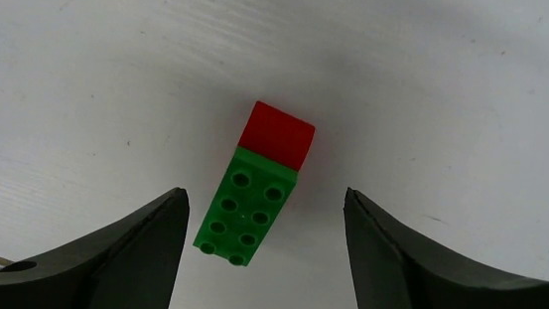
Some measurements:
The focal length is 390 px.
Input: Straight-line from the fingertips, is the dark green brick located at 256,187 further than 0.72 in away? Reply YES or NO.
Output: YES.
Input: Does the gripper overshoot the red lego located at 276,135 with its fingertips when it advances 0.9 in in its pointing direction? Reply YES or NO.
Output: NO.
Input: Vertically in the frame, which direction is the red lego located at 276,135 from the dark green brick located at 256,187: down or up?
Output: Up.
